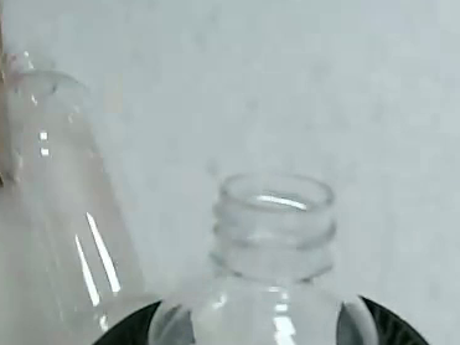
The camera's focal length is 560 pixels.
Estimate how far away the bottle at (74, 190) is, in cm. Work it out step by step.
Real size ~ 3.9 cm
Edge pixels: (15, 208), (109, 180)
Apparent size = sqrt((109 - 15)**2 + (208 - 180)**2) = 98 px
Depth = focal length * real size / apparent size = 560 * 3.9 / 98 = 22.3 cm
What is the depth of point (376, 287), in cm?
22.5
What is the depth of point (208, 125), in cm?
24.3
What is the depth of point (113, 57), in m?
0.251
